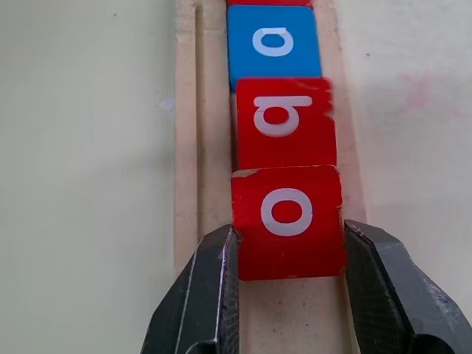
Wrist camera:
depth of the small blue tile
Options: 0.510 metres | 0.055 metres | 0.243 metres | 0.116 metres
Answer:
0.116 metres
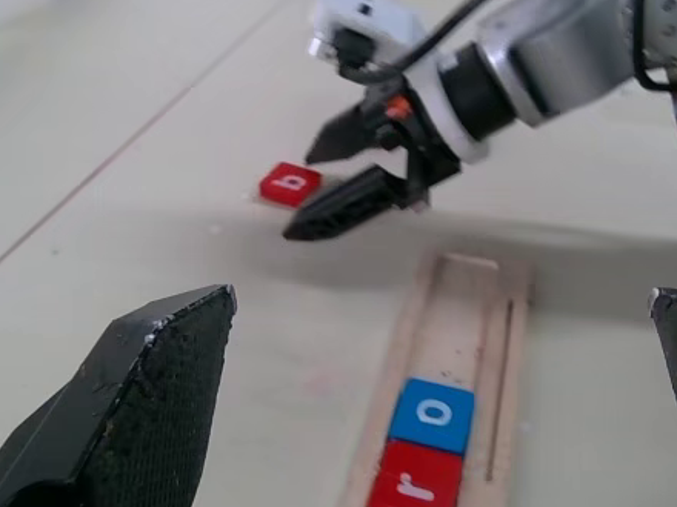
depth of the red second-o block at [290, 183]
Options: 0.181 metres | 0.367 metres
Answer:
0.367 metres
